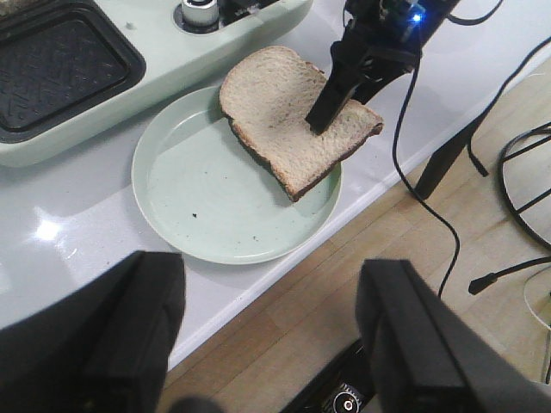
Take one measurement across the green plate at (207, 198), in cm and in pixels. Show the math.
Actual size ≈ 17.5 cm
Opposite edges: (144, 133), (308, 238)
Size in pixels = √((308 − 144)² + (238 − 133)²) = 195 px
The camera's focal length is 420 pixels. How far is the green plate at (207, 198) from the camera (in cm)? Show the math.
Depth = focal length × actual size ÷ size in pixels = 420 × 17.5 ÷ 195 = 37.7 cm
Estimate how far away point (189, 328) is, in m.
0.328
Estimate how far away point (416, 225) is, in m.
1.227
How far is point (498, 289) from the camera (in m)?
1.194
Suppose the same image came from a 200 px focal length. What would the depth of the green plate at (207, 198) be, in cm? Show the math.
Depth = focal length × actual size ÷ size in pixels = 200 × 17.5 ÷ 195 = 17.9 cm
